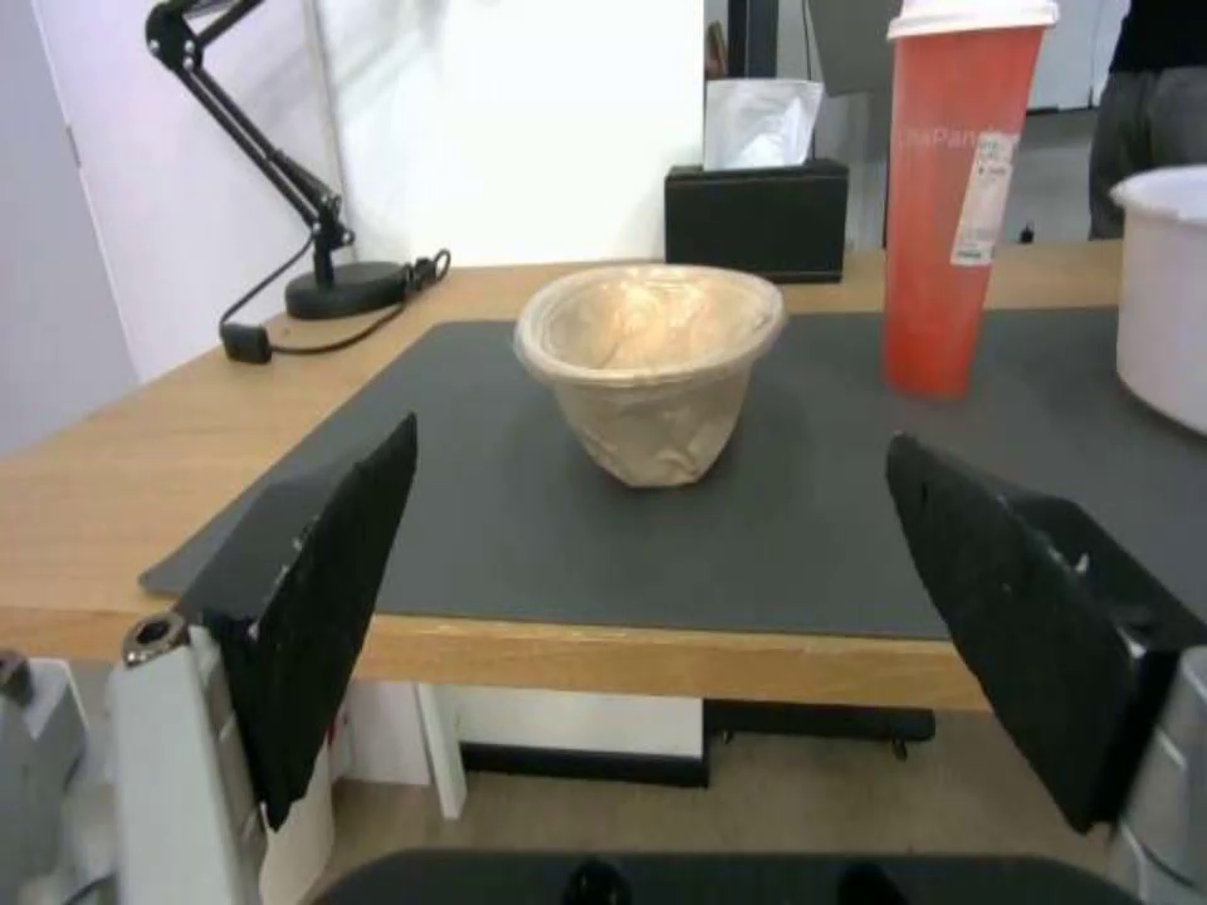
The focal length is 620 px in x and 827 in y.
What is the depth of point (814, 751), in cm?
119.1
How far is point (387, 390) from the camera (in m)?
0.494
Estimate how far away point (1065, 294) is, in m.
0.573
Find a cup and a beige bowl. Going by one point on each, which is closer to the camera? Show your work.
Cup: at (966, 54), depth ≈ 33.9 cm
Beige bowl: at (655, 416), depth ≈ 29.0 cm
Depths: 29.0 < 33.9
Closer to the camera: beige bowl
